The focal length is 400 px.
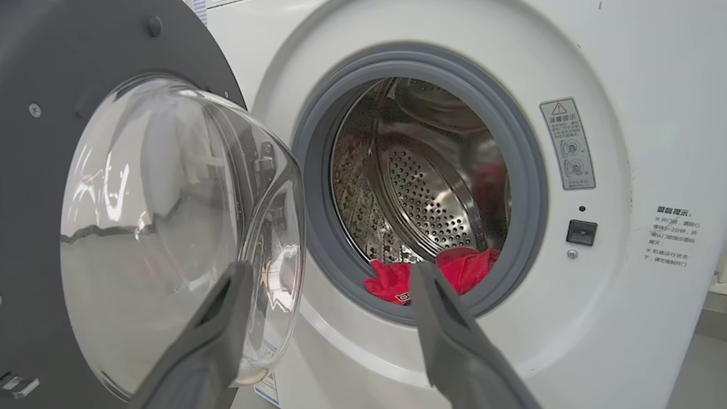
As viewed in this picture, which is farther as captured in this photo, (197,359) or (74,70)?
(74,70)

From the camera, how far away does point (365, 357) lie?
565 millimetres

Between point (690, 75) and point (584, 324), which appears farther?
point (584, 324)

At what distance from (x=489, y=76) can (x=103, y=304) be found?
1.243 feet

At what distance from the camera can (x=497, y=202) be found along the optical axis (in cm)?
78.2

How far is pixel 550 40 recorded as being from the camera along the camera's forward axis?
361 millimetres

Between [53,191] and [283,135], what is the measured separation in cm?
37.2

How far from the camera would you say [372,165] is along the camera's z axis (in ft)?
2.970

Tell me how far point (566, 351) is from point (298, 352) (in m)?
0.402

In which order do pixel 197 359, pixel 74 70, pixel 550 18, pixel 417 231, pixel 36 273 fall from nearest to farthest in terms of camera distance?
pixel 197 359, pixel 36 273, pixel 74 70, pixel 550 18, pixel 417 231

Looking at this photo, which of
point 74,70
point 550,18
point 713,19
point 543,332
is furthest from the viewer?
point 543,332

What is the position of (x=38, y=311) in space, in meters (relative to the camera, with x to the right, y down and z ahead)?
(-0.176, 0.057, 0.191)

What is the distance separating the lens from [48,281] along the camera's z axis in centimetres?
19.9

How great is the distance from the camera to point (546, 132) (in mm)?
383

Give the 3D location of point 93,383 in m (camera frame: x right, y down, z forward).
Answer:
(-0.169, 0.112, 0.221)

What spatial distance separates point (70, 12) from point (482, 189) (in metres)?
0.700

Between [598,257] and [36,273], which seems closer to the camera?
[36,273]

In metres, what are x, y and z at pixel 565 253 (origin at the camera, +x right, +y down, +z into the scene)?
(0.190, 0.048, 0.397)

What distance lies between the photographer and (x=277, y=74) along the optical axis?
540 mm

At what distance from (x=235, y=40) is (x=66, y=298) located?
1.455ft

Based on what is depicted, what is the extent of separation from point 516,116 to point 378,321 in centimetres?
31.4

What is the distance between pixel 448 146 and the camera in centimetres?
81.9

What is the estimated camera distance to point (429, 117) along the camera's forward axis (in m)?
0.820
